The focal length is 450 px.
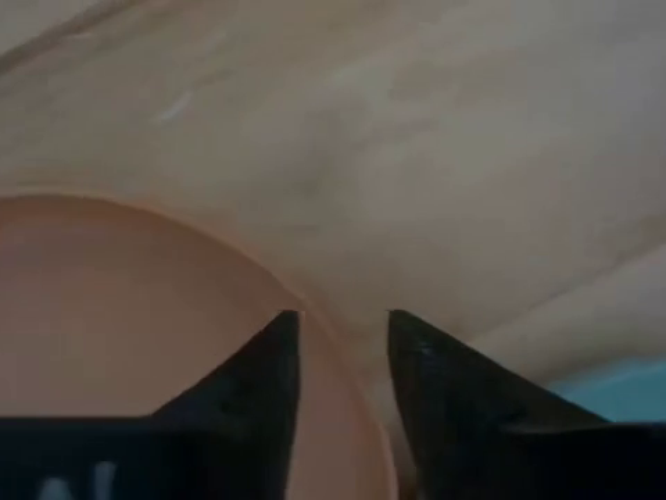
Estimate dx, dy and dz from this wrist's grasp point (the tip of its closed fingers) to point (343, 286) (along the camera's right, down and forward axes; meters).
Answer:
(-0.001, -0.008, 0.032)

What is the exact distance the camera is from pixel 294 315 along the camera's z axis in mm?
98

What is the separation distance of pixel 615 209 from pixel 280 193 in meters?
0.113

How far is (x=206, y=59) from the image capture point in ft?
0.419

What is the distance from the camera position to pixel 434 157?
143 millimetres

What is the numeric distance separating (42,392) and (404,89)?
143mm

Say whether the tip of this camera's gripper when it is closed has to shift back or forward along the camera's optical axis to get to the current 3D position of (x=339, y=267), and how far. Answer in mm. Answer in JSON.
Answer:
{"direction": "forward", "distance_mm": 32}

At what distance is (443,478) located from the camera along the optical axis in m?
0.075

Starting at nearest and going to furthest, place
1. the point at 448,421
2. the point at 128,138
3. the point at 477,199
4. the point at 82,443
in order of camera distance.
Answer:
the point at 82,443, the point at 448,421, the point at 128,138, the point at 477,199

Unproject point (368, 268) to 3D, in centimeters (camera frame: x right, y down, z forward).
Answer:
(1.1, 0.6, 14.4)

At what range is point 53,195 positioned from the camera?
12.1cm

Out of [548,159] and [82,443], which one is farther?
[548,159]

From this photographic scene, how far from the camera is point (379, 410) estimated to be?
0.141 meters

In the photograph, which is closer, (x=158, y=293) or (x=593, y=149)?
(x=158, y=293)

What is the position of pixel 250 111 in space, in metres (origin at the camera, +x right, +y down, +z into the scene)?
(-0.024, -0.041, 0.132)

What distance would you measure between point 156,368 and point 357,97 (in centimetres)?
10.2

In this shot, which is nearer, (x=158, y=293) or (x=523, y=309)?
(x=158, y=293)

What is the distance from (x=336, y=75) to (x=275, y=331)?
83 millimetres

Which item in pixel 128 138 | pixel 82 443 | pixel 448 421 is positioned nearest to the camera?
pixel 82 443

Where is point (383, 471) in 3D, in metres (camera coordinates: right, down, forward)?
(0.015, 0.067, 0.137)

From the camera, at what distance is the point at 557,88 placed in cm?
14.6

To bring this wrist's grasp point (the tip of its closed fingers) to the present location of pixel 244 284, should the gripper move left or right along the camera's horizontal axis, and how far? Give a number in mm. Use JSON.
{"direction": "left", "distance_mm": 30}

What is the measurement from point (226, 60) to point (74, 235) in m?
0.067

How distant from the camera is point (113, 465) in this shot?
1.32 inches

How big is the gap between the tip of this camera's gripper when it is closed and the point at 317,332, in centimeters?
2.6

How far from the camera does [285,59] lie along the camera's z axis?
0.131m

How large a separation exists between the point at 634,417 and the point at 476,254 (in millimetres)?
82
